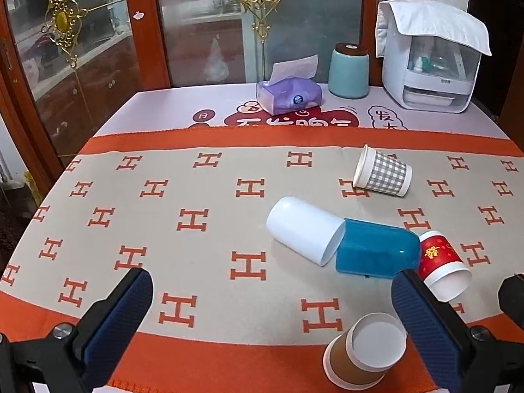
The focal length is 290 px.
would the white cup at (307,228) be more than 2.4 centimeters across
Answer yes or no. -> yes
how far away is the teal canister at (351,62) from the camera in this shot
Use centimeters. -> approx. 64.4 centimeters
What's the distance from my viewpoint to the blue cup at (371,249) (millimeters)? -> approx. 309 millimeters
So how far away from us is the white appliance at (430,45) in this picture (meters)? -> approx. 0.564 meters
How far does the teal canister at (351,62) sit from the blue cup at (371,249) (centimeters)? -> approx. 52.3 centimeters
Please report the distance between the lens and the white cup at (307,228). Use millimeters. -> approx. 341 millimeters
